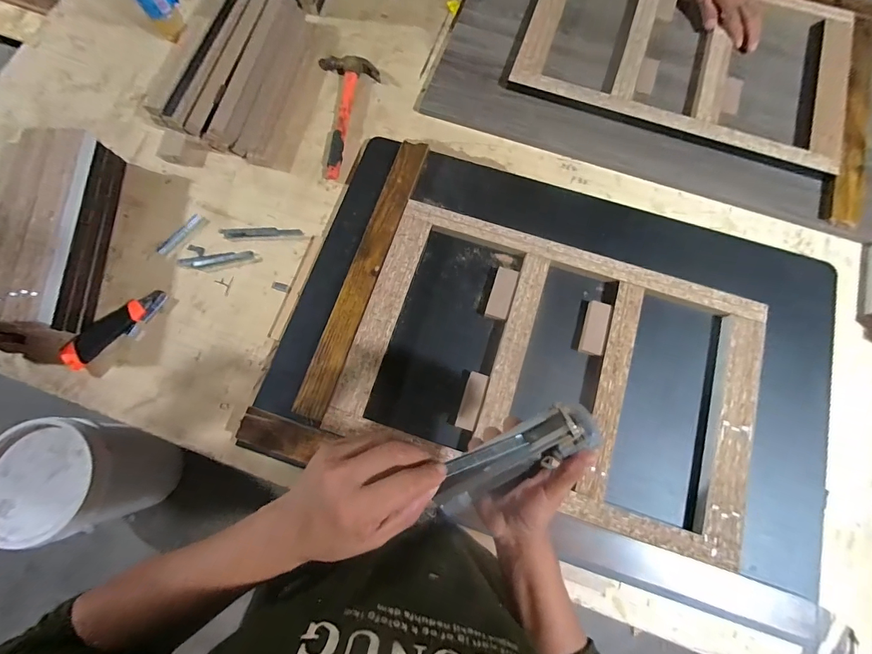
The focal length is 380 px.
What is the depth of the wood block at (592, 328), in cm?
55.9
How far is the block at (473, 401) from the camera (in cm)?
53.2
